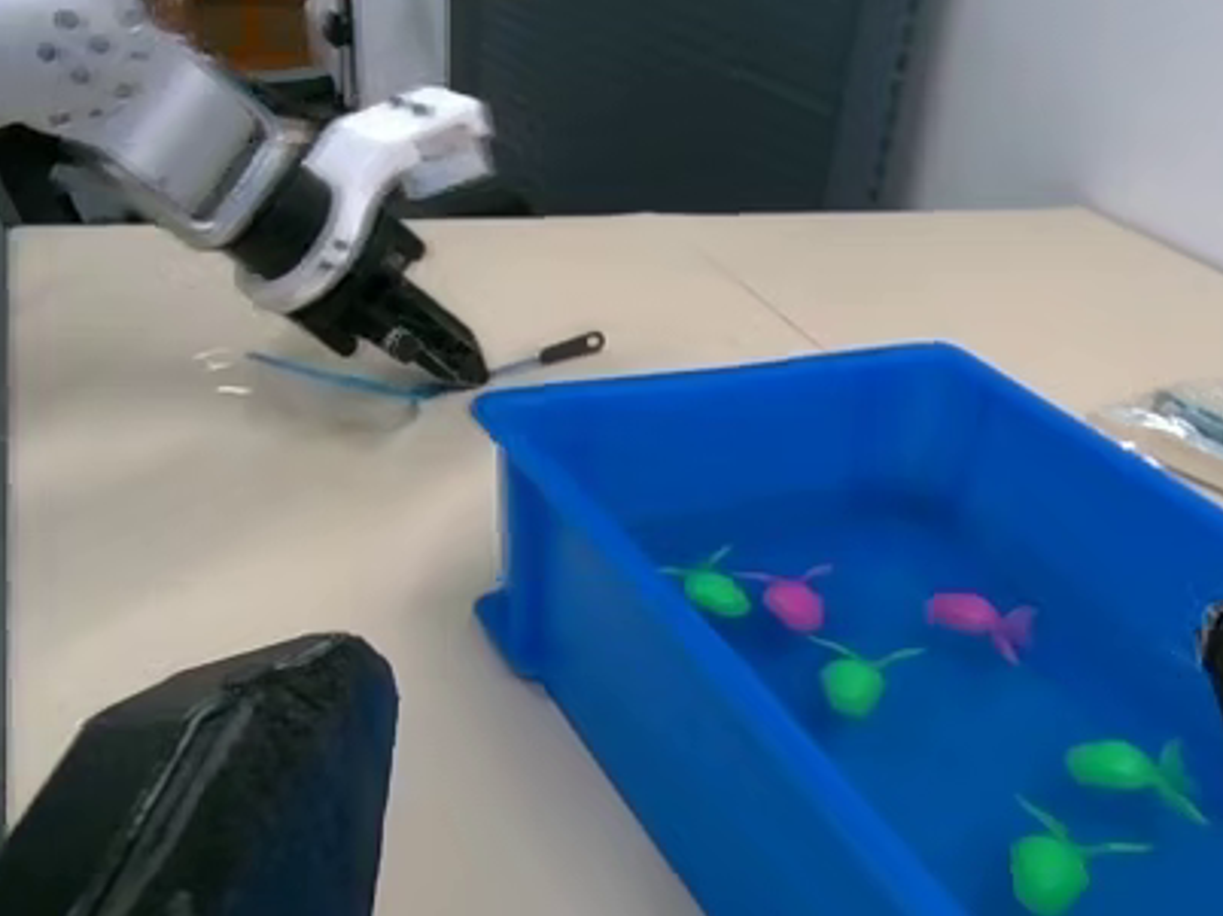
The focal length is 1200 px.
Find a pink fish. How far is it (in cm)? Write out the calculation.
Location: (959, 613)
Endpoints: (925, 612), (1028, 636)
Size in the image = sqrt((1028 - 925)^2 + (636 - 612)^2) = 106 px
True size: about 3.7 cm
Depth = focal length * true size / size in the image = 1200 * 3.7 / 106 = 41.9 cm
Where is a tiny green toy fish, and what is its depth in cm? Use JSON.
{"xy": [1099, 765], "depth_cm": 34.3}
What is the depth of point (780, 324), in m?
0.657
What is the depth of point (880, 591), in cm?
41.6
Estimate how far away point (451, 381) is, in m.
0.520
